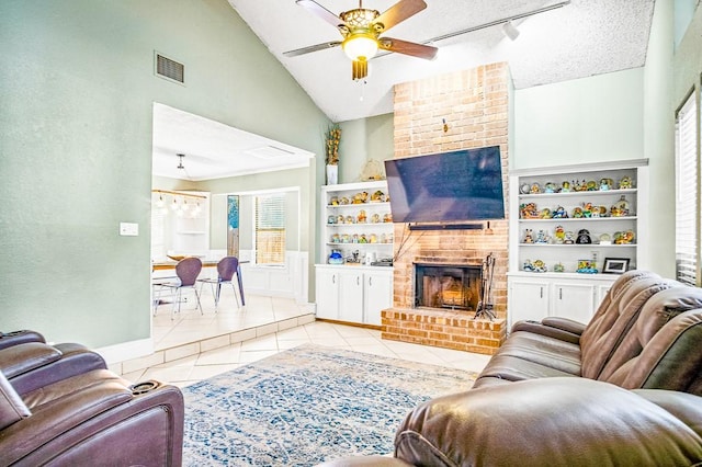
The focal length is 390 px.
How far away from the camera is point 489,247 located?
469cm

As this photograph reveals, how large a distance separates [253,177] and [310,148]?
7.58ft

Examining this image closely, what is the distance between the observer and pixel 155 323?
5129 mm

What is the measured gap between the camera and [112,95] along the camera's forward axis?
349 cm

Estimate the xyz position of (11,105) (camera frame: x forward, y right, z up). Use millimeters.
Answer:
(2893, -2530, 952)

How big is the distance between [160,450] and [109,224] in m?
2.66

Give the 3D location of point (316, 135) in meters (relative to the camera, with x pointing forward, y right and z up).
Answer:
(5.98, -0.53, 1.51)

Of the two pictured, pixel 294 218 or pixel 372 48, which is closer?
pixel 372 48

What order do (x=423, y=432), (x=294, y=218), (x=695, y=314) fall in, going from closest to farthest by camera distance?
(x=423, y=432) → (x=695, y=314) → (x=294, y=218)

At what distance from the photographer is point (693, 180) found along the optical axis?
252 cm

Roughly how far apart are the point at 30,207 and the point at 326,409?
273 centimetres

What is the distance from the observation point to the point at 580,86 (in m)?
4.63

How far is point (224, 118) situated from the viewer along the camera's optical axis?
449 cm

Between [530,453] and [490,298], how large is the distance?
441cm

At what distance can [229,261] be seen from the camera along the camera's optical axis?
20.3 feet

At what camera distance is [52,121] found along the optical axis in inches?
122

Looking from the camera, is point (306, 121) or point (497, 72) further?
point (306, 121)

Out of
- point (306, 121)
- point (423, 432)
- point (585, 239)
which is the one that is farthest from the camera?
point (306, 121)

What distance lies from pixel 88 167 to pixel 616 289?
4109 millimetres

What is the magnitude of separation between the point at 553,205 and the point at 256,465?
4327mm

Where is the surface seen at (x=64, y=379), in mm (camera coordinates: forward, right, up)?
(1947, -1439, -735)

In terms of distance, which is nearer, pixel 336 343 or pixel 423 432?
pixel 423 432

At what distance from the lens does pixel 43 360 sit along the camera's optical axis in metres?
1.93
